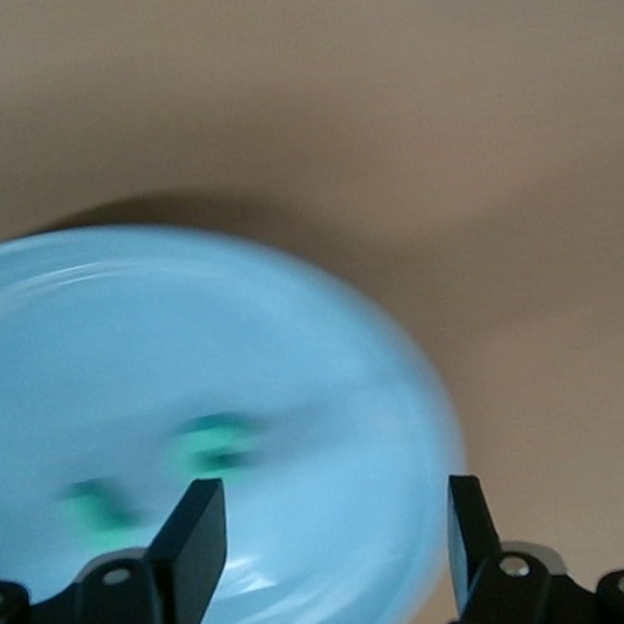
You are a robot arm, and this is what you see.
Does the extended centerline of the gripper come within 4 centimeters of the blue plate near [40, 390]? Nope
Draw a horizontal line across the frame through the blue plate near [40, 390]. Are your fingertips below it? Yep
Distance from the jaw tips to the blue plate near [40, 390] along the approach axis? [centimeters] 4.2 centimeters
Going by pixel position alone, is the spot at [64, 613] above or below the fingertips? Below
